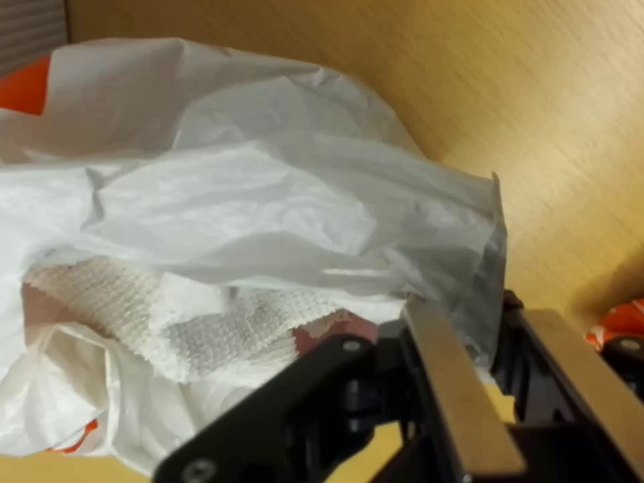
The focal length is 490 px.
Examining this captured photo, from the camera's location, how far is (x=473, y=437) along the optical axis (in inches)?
3.06

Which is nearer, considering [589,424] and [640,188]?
[589,424]

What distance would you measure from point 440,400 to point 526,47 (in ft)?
0.745

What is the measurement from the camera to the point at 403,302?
5.72 inches

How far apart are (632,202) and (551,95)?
8.5 cm

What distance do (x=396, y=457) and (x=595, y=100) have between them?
0.247 m

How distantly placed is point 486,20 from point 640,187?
0.440 ft

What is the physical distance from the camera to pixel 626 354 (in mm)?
116

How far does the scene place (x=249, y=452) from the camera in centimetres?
8.3

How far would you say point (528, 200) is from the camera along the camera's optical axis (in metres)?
0.294

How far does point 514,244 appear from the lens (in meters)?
0.311

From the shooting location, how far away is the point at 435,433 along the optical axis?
83mm

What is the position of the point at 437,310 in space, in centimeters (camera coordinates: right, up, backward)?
(3.1, -1.9, -12.9)

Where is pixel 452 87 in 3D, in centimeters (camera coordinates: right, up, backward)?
(7.3, 8.6, -27.0)

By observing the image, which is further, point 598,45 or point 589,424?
point 598,45

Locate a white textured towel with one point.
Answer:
(223, 329)

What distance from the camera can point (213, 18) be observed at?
0.920 ft

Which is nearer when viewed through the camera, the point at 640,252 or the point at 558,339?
the point at 558,339
